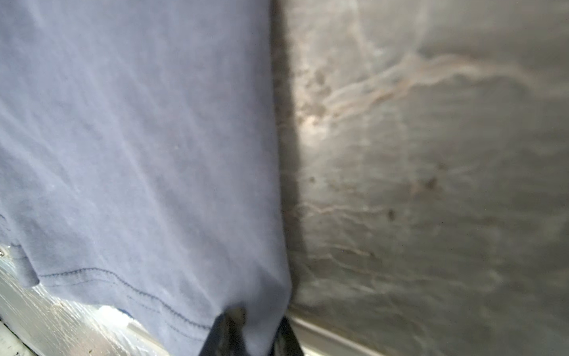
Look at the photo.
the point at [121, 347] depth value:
194 millimetres
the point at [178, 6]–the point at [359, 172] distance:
46 millimetres
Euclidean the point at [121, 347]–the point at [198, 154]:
211 millimetres
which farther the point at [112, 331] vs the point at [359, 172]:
the point at [112, 331]
